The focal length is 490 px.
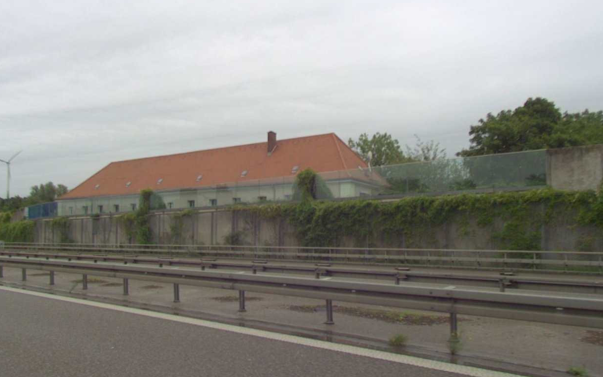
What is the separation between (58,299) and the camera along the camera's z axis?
10.5 metres

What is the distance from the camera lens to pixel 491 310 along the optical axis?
5838mm

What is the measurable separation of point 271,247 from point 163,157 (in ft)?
106

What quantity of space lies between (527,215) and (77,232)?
159 feet

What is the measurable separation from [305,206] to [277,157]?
60.7 ft

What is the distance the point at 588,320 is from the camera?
207 inches

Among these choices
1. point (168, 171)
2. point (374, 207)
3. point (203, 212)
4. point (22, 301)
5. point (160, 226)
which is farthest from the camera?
point (168, 171)

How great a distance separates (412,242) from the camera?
29231 mm

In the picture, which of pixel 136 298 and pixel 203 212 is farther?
pixel 203 212

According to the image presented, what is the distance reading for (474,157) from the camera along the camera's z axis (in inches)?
1437

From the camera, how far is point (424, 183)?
116ft

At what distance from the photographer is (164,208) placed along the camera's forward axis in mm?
46847

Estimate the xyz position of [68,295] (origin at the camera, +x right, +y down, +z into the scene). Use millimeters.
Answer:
(-5647, 2509, 11437)

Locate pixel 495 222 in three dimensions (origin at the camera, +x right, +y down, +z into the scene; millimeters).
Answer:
(10260, 1806, 26679)

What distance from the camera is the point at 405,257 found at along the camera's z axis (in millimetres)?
28043

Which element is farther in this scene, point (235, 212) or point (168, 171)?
point (168, 171)

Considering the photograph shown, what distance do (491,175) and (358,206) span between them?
10.7 m

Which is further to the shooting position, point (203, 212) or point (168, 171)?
point (168, 171)

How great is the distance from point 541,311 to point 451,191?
2390cm

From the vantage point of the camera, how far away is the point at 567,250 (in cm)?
2472

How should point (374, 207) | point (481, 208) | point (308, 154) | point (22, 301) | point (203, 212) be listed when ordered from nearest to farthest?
1. point (22, 301)
2. point (481, 208)
3. point (374, 207)
4. point (203, 212)
5. point (308, 154)

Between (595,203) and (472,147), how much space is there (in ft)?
49.9

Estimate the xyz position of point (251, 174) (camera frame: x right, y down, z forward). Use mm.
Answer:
(-5334, -1419, 51229)
